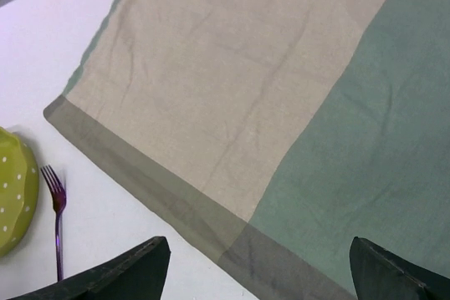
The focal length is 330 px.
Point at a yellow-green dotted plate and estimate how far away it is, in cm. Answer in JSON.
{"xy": [15, 175], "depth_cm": 45.0}
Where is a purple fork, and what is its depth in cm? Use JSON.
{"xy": [56, 188], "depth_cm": 42.3}
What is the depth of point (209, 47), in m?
0.360
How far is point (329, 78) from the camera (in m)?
0.300
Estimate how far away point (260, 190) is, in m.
0.309
